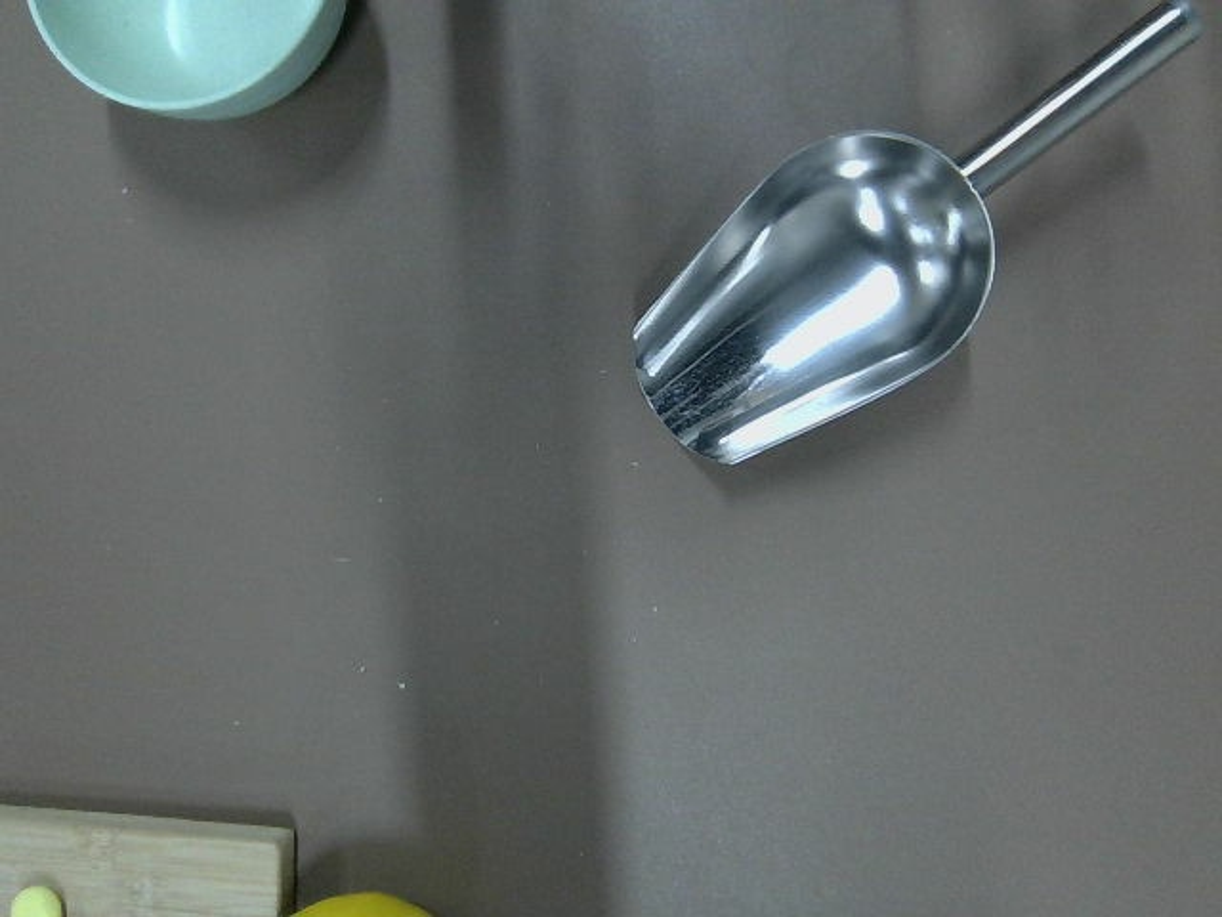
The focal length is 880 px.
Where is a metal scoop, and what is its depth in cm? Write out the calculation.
Pixel: (823, 297)
Opposite edges: (872, 133), (984, 301)
Span in pixels = sqrt((984 - 872)**2 + (301 - 133)**2) = 202 px
Physical span ~ 7.9 cm
Distance from the camera = focal length * physical span / span in pixels = 880 * 7.9 / 202 = 34.4 cm
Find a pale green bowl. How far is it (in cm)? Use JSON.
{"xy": [182, 48], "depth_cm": 40.3}
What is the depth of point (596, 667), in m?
0.390
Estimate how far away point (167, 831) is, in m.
0.395
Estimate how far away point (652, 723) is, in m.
0.387
